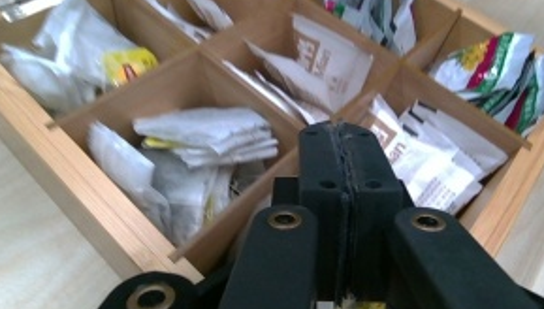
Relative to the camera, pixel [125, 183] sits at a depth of 15 centimeters.
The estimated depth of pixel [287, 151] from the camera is 17 centimeters.
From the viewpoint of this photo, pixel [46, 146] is 15 centimeters away.
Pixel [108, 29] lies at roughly 20 centimeters from the camera.
